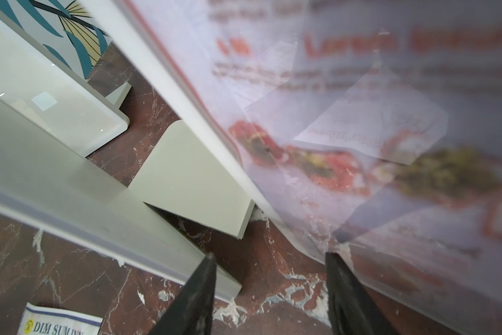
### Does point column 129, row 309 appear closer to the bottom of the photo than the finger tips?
Yes.

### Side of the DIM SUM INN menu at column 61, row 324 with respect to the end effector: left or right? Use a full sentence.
Relative to the gripper, the DIM SUM INN menu at column 61, row 324 is on the left.

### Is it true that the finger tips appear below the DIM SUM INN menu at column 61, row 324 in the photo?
No.

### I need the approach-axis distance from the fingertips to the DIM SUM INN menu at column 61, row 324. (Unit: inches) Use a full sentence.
Projected onto the approach axis, the distance from the fingertips to the DIM SUM INN menu at column 61, row 324 comes to 2.5 in.

